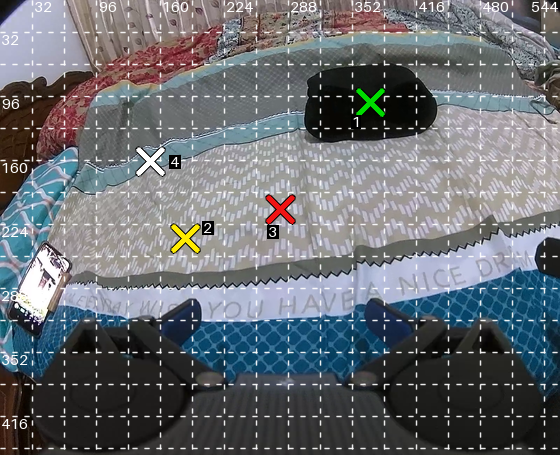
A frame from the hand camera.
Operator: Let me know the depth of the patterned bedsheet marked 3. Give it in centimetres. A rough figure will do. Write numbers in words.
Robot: thirty centimetres
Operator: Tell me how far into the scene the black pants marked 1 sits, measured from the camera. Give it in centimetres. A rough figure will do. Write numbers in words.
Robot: thirty-one centimetres
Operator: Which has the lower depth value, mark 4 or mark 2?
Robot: mark 2
